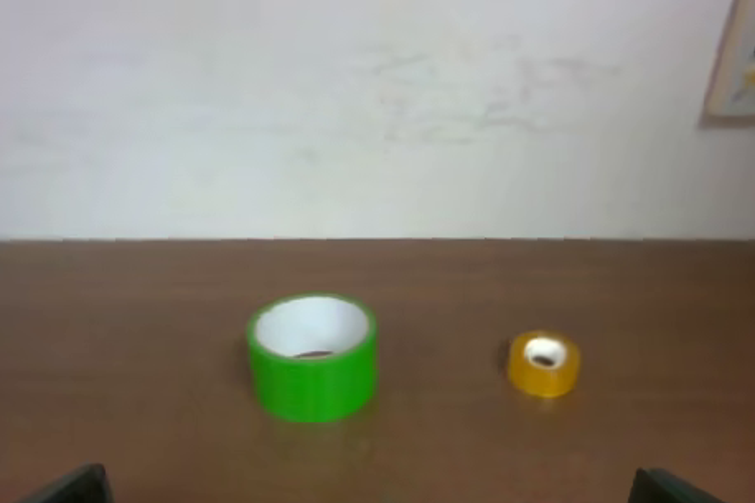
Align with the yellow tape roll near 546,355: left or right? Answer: Right, no doubt.
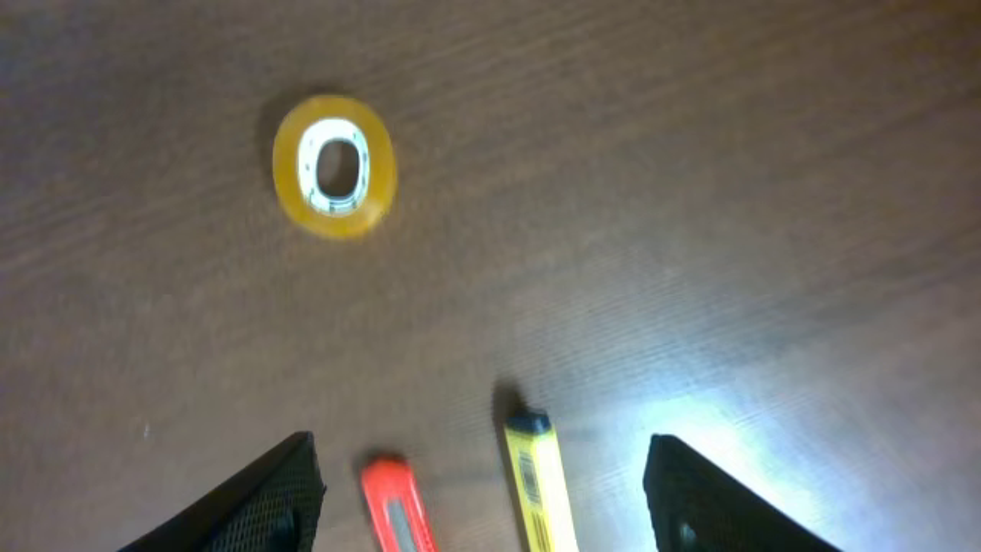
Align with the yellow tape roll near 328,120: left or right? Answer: Left, no doubt.
